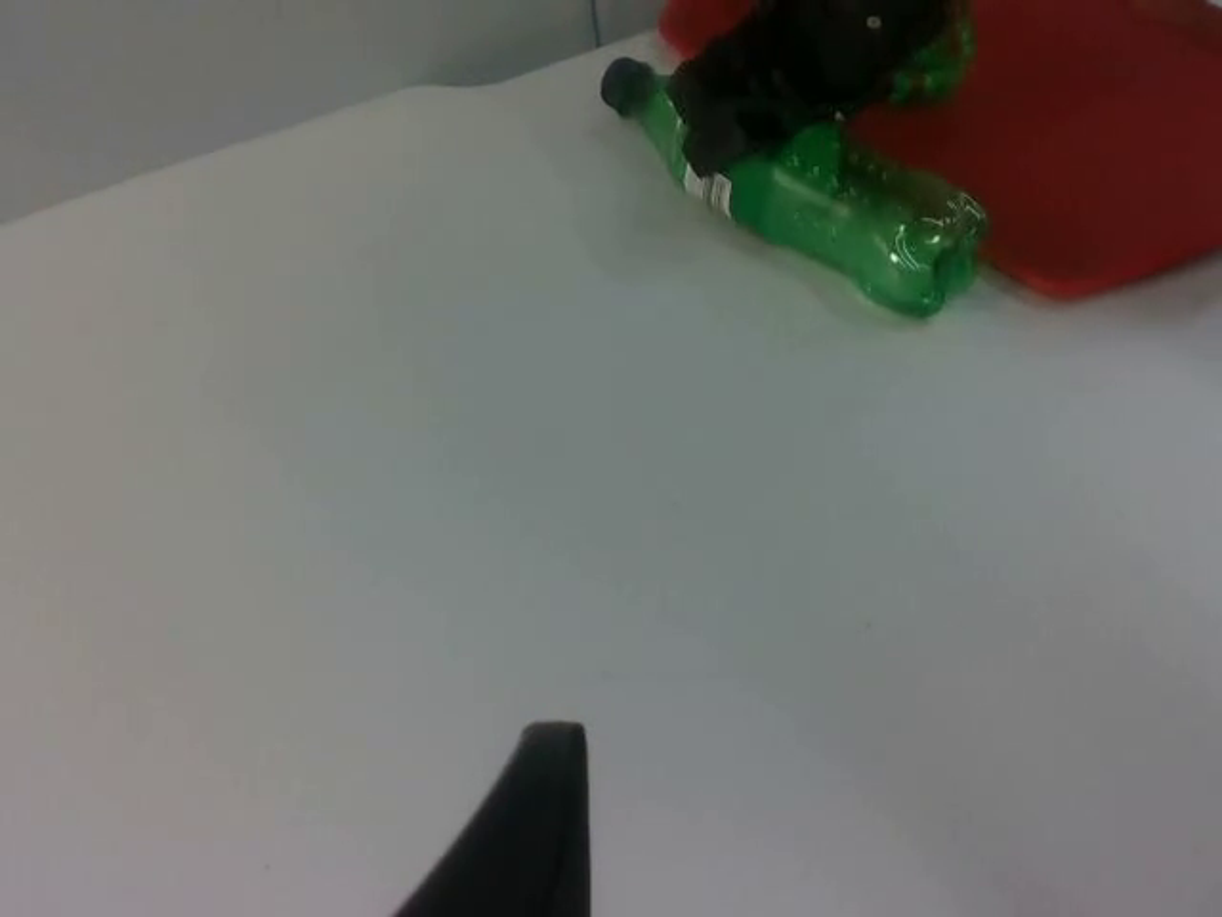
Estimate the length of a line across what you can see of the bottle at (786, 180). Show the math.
Actual size ≈ 6.1 cm
Endpoints: (758, 232), (818, 124)
Size in pixels = √((818 − 758)² + (232 − 124)²) = 124 px
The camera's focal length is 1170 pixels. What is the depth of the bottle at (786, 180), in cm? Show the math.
Depth = focal length × actual size / size in pixels = 1170 × 6.1 / 124 = 57.6 cm
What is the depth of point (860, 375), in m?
0.546
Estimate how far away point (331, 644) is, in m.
0.473
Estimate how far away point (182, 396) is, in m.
0.576
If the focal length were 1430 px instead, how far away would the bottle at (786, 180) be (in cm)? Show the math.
Depth = focal length × actual size / size in pixels = 1430 × 6.1 / 124 = 70.3 cm
